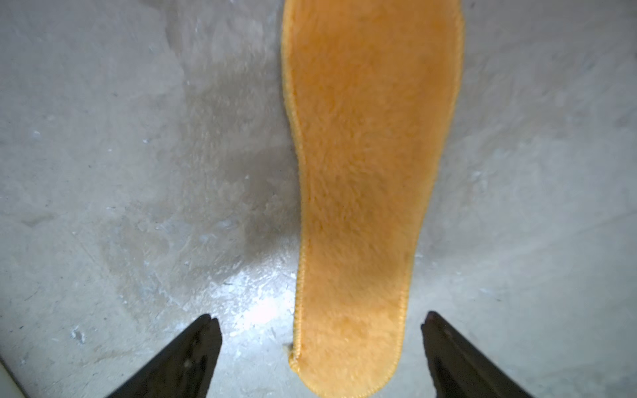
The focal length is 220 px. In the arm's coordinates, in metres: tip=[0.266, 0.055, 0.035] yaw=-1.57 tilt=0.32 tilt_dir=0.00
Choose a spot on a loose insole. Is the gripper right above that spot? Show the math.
Loose insole: at (373, 155)
Going straight down, the gripper lands at: (318, 292)
Gap right in the image ~ 0.026 m
Gap up in the image ~ 0.067 m
Image right, in the arm's axes = (cos(yaw), sin(yaw)) = (cos(-1.57), sin(-1.57)) = (0.001, -1.000)
Image up, in the arm's axes = (-sin(yaw), cos(yaw)) = (1.000, 0.001)
Move = gap right * image right + gap up * image up = 0.026 * (0.001, -1.000) + 0.067 * (1.000, 0.001) = (0.067, -0.026) m
Target = tip + move = (0.266, 0.055) + (0.067, -0.026) = (0.333, 0.029) m
Distance to move = sqrt(0.067**2 + (-0.026)**2) = 0.072 m
Lined up (within 0.02 m)? 0.072 >= 0.02, so no
